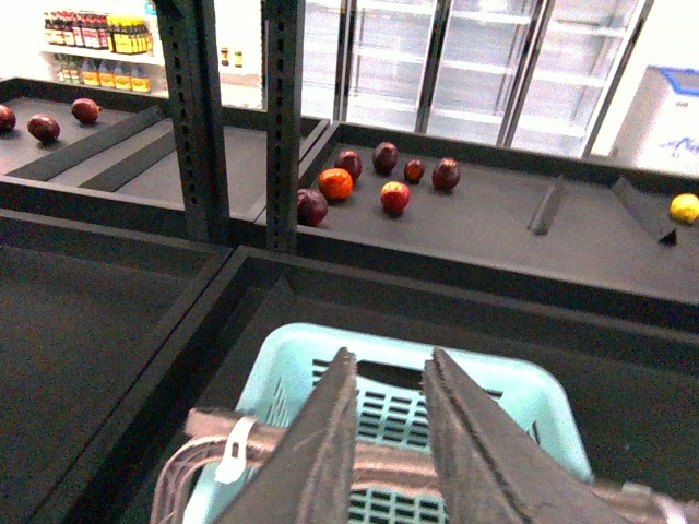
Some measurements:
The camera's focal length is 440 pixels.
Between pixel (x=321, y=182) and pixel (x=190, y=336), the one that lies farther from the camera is pixel (x=321, y=182).
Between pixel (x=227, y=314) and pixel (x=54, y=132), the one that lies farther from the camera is pixel (x=54, y=132).
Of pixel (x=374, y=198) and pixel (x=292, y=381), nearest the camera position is pixel (x=292, y=381).
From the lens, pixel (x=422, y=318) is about 753mm away.
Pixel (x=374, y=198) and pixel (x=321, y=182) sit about 150mm from each other.
